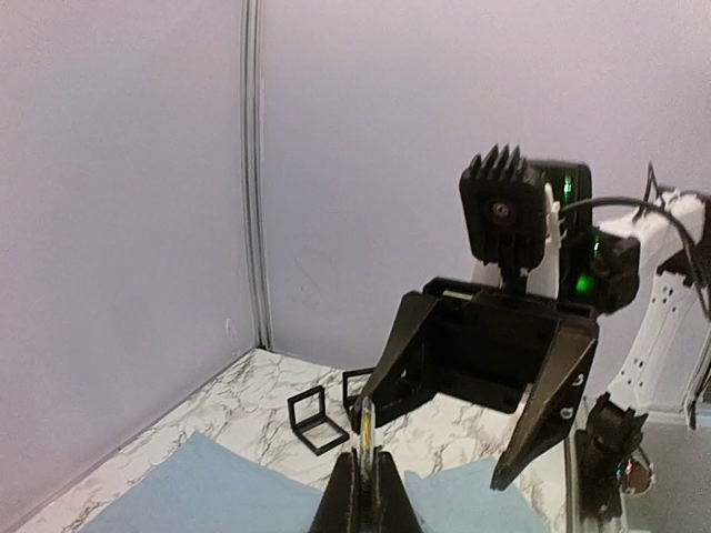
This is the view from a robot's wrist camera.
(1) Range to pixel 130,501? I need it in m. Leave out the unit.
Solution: 0.415
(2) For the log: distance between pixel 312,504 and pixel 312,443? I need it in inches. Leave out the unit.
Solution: 5.1
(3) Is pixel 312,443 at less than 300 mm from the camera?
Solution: no
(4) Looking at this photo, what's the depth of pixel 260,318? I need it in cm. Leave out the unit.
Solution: 91.0
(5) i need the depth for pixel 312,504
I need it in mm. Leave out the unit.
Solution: 455
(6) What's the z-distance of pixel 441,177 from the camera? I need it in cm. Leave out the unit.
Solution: 66.2
